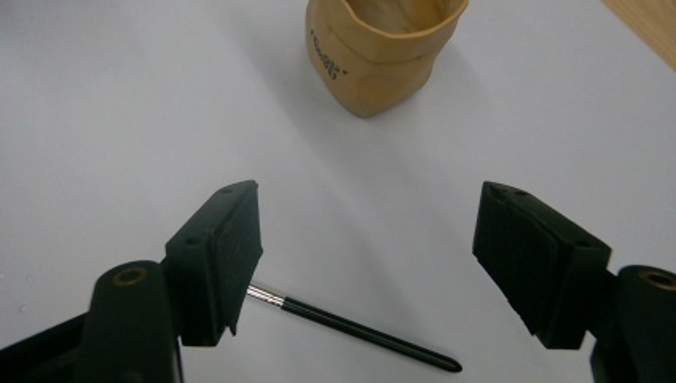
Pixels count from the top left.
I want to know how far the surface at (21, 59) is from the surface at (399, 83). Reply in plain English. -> Estimated: 23.6 cm.
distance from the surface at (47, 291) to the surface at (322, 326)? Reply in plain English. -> I'd say 14.9 cm.
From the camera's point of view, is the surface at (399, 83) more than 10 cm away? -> yes
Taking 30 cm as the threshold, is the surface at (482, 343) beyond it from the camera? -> no
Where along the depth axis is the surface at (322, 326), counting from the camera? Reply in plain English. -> Looks like 19.0 cm.
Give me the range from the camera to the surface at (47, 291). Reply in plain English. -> It's roughly 18.4 cm from the lens.
